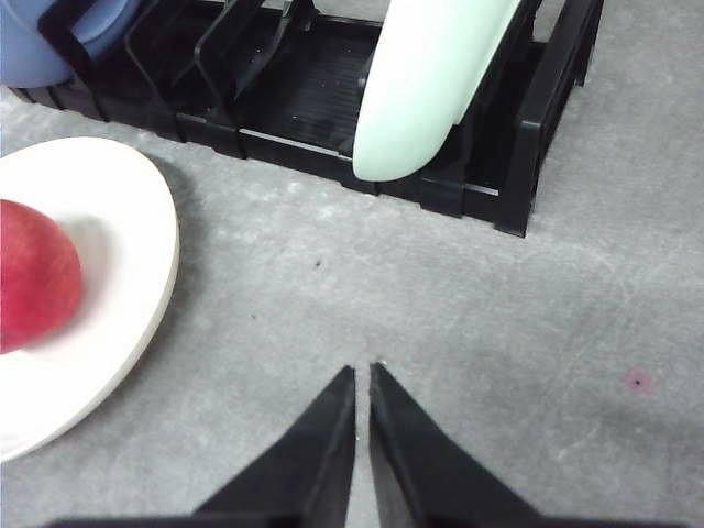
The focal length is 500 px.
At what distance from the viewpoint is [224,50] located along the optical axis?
0.263m

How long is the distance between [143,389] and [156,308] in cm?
4.3

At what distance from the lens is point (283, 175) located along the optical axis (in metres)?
0.300

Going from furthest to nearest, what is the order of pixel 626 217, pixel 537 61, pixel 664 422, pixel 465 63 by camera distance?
pixel 537 61, pixel 626 217, pixel 664 422, pixel 465 63

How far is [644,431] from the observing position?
0.198 m

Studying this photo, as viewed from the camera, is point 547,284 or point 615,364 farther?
point 547,284

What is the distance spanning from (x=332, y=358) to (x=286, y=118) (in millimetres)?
160

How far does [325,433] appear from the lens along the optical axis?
0.089 m

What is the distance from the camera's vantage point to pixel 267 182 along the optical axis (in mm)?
300

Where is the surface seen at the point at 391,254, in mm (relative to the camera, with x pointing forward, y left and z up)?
(259, -15, 4)

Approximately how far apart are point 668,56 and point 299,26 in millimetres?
223

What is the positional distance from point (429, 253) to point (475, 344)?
0.053 meters

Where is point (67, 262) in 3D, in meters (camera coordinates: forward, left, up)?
(0.263, 0.154, 0.000)

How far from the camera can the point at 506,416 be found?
211 millimetres

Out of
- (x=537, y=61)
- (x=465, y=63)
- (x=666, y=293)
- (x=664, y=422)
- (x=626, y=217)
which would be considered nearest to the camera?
(x=465, y=63)

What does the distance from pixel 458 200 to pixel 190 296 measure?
15.3 centimetres

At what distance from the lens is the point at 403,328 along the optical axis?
0.784 feet

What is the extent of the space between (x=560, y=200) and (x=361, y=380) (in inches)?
5.30

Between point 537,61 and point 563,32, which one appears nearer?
point 563,32

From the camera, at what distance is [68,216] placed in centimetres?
32.2

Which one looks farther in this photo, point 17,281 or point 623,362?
point 17,281

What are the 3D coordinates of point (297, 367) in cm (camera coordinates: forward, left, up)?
(24.1, 3.1, -5.1)

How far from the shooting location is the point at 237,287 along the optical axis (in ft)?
0.886
